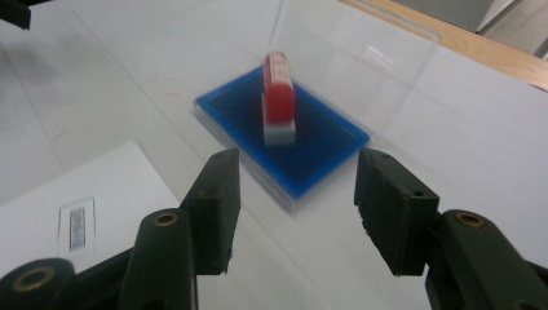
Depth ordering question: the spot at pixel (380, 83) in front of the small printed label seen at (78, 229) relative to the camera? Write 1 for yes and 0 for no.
0
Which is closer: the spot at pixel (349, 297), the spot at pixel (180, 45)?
The closer one is the spot at pixel (349, 297).
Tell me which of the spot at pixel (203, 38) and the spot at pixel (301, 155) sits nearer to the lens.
The spot at pixel (301, 155) sits closer.
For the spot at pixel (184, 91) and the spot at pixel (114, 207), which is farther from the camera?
It's the spot at pixel (184, 91).
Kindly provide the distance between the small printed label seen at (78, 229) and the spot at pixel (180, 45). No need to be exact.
Best guess: 232 millimetres.
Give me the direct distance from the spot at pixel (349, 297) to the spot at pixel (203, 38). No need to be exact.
roughly 317 millimetres
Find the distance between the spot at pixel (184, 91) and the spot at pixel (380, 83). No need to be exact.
I get 200 millimetres.
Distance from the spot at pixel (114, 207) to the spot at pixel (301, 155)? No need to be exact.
Approximately 143 millimetres.
